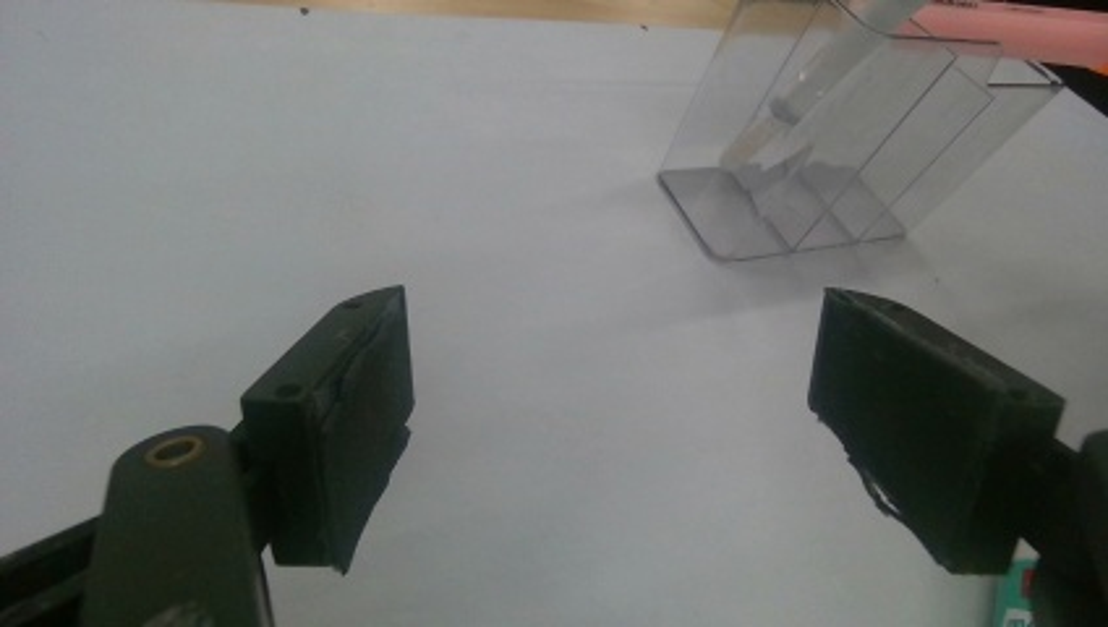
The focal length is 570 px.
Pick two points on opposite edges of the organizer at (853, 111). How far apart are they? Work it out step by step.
Real span ≈ 13.4 cm
Edge pixels: (678, 130), (1012, 130)
Span in pixels = 1012 - 678 = 334 px
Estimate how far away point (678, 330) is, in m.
0.21
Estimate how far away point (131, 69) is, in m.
0.23
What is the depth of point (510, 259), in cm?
21.3
